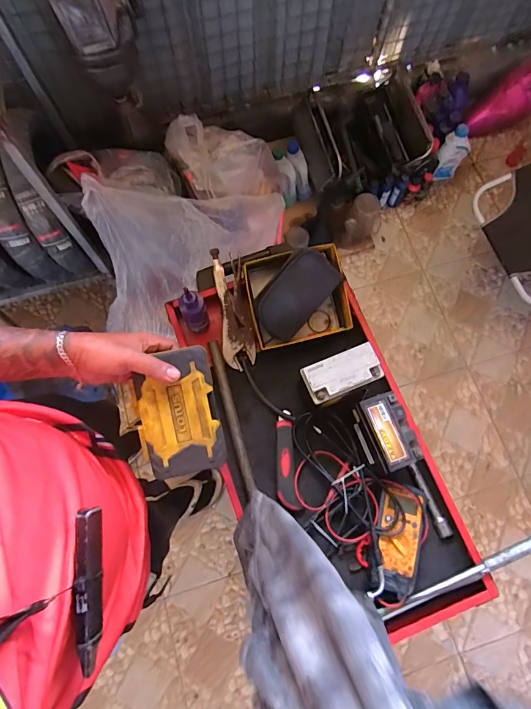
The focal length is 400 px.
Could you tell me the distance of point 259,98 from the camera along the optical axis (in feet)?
4.91

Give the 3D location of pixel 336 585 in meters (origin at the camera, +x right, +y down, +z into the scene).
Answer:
(0.064, 0.209, 0.363)

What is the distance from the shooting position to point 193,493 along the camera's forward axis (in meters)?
1.26

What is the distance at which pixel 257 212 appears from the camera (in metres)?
1.12

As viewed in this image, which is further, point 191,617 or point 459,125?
point 459,125

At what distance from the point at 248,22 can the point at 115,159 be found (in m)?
0.65

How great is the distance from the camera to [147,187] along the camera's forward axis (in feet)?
3.44

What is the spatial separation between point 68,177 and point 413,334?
121.8 cm

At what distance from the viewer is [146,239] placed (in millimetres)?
1083

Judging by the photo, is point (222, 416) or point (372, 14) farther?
point (372, 14)

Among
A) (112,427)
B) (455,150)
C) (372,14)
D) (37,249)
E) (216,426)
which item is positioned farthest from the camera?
(455,150)

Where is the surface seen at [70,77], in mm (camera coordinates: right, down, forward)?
(-530, -751, 1084)

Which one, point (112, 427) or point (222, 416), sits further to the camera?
point (112, 427)

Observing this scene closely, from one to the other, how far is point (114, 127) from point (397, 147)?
1028mm

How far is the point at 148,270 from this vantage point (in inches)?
45.07

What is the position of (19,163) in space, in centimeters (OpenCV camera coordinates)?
(-52.9, -40.9, 85.8)

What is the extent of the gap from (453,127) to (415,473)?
4.574 feet

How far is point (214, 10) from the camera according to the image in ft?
3.93

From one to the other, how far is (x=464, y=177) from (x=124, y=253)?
1.44m

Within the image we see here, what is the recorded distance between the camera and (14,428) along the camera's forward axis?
1.221ft

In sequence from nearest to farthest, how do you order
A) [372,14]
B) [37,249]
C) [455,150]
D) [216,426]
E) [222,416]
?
1. [216,426]
2. [222,416]
3. [37,249]
4. [372,14]
5. [455,150]

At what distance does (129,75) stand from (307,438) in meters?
1.09

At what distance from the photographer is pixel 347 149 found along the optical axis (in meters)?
1.53
